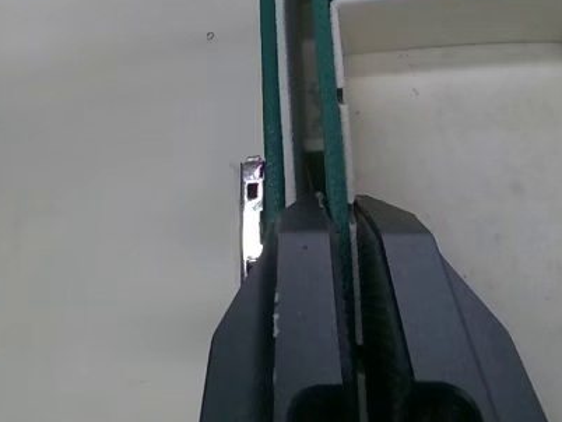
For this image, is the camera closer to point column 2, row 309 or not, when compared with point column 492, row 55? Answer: no
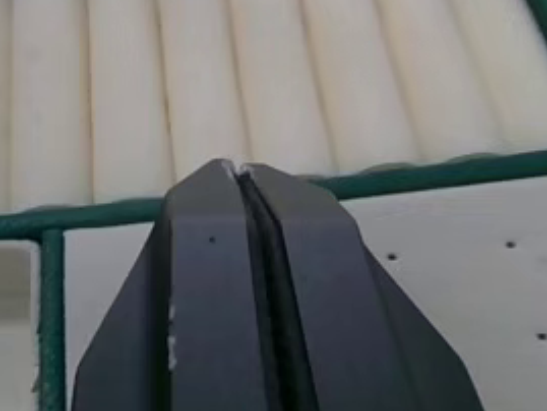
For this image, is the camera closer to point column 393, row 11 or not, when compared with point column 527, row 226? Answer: no
